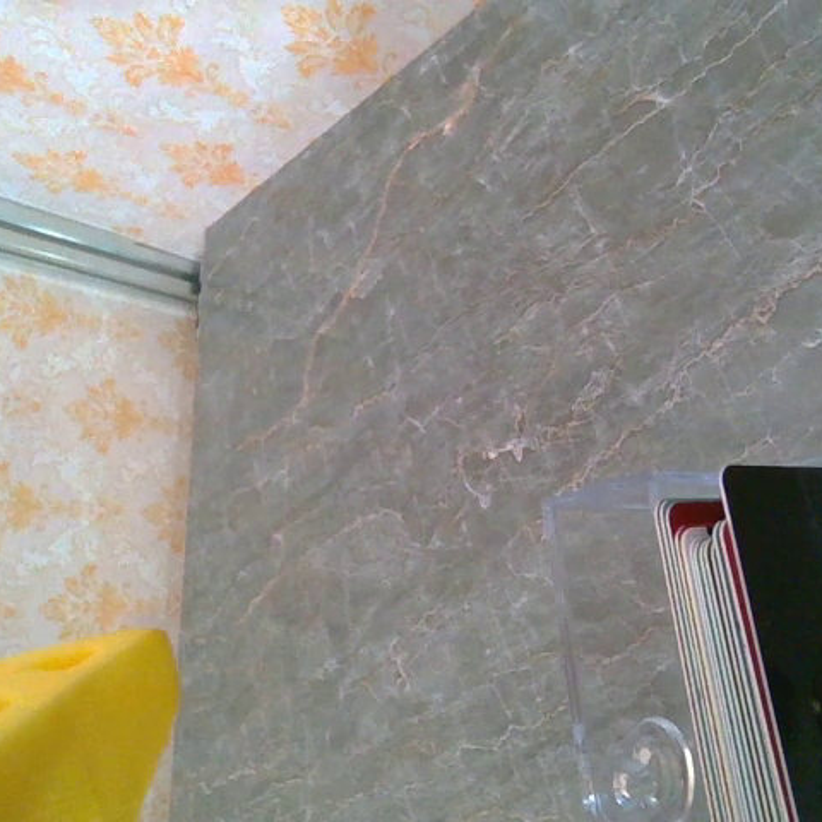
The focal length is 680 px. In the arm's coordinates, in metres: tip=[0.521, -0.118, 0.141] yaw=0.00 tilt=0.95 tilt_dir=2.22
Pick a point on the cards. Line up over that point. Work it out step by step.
Cards: pixel (735, 685)
Where the gripper would land: (789, 621)
Gap right in the image ≈ 0.025 m, ignoring height (the point only appears left of the landing spot because of the viewpoint)
Gap up in the image ≈ -0.004 m
Image right, in the arm's axes = (cos(yaw), sin(yaw)) = (cos(0.00), sin(0.00)) = (1.000, 0.000)
Image up, in the arm's axes = (-sin(yaw), cos(yaw)) = (0.000, 1.000)
Move = gap right × image right + gap up × image up = 0.025 × (1.000, 0.000) + (-0.004) × (0.000, 1.000) = (0.025, -0.004) m
Goal = tip + move = (0.521, -0.118) + (0.025, -0.004) = (0.546, -0.122) m
Distance to move = √(0.025² + (-0.004)²) = 0.025 m
Already lined up (within 0.02 m)? 0.025 ≥ 0.02, so no
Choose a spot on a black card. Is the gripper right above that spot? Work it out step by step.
Black card: pixel (812, 583)
Where the gripper would land: (789, 621)
Gap right in the image ≈ 0.033 m
Gap up in the image ≈ 0.010 m
Image right, in the arm's axes = (cos(yaw), sin(yaw)) = (cos(0.00), sin(0.00)) = (1.000, 0.000)
Image up, in the arm's axes = (-sin(yaw), cos(yaw)) = (0.000, 1.000)
Move = gap right × image right + gap up × image up = 0.033 × (1.000, 0.000) + 0.010 × (0.000, 1.000) = (0.033, 0.010) m
Goal = tip + move = (0.521, -0.118) + (0.033, 0.010) = (0.554, -0.108) m
Distance to move = √(0.033² + 0.010²) = 0.034 m
Lined up (within 0.02 m)? 0.034 ≥ 0.02, so no
